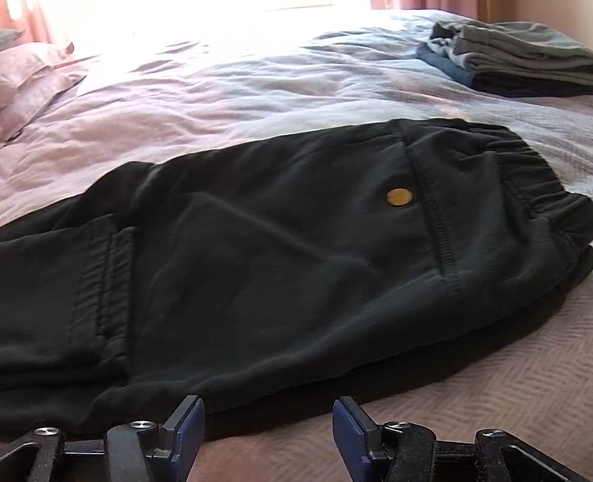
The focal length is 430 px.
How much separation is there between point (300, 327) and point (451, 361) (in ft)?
0.262

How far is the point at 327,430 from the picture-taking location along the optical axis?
0.606ft

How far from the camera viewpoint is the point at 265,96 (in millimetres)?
642

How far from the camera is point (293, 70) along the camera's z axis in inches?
29.20

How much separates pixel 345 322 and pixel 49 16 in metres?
2.015

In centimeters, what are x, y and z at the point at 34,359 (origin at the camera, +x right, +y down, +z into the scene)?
(-14.9, 6.3, 20.8)

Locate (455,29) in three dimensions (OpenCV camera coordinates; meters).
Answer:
(0.275, -0.374, 0.652)

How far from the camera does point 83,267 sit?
27.2cm

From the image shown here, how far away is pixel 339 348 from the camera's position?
0.632 ft

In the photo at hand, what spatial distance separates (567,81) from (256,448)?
750 mm

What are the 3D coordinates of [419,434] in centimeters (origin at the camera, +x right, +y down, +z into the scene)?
(2.9, 4.3, 8.9)

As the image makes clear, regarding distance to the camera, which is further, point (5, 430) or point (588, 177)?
point (588, 177)

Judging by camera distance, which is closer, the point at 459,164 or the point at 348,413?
the point at 348,413

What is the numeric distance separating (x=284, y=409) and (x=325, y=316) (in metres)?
0.052

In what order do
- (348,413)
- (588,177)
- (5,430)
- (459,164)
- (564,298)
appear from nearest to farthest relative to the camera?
(348,413), (5,430), (564,298), (459,164), (588,177)

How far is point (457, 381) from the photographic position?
196 mm

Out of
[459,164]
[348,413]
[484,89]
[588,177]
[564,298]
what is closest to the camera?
[348,413]

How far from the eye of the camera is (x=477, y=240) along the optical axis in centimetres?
22.6

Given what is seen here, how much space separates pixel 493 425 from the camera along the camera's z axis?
174mm

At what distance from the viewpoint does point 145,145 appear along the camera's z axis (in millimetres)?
561

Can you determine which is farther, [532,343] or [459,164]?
[459,164]

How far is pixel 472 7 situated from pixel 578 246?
82.08 inches
